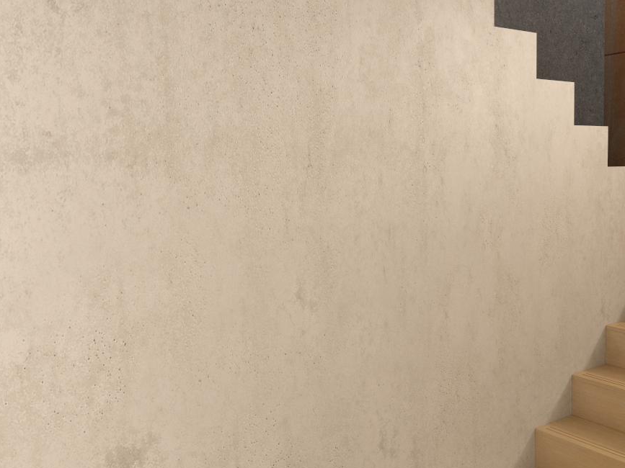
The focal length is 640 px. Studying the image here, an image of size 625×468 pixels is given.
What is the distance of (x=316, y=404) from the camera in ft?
6.75

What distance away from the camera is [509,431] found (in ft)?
8.54

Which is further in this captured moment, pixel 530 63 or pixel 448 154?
pixel 530 63

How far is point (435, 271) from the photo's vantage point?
231 centimetres

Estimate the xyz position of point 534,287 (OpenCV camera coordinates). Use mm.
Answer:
(909, 219, 2630)

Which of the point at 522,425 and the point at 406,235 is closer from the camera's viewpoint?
the point at 406,235

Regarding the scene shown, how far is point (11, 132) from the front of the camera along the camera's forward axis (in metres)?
1.50

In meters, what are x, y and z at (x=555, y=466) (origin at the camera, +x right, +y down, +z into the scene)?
(0.99, 0.94, 2.62)

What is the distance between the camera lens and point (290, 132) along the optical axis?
1.93 metres

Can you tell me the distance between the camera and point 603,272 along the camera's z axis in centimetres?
290

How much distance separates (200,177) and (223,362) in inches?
21.3

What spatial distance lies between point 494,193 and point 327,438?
111cm

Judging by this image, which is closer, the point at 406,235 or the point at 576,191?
the point at 406,235

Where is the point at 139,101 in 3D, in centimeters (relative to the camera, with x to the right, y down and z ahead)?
(-45, -35, 167)

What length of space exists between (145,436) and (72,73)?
98cm

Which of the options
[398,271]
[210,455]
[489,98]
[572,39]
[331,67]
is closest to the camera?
[210,455]

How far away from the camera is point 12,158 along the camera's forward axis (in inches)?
59.4

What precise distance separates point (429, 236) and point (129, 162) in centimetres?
110

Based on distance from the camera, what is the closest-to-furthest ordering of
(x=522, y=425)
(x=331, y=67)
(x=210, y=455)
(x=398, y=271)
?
1. (x=210, y=455)
2. (x=331, y=67)
3. (x=398, y=271)
4. (x=522, y=425)

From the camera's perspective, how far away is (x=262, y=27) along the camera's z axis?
185 centimetres

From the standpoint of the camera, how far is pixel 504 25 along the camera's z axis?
11.8ft

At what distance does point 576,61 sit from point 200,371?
10.7ft

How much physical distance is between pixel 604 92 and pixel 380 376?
294cm
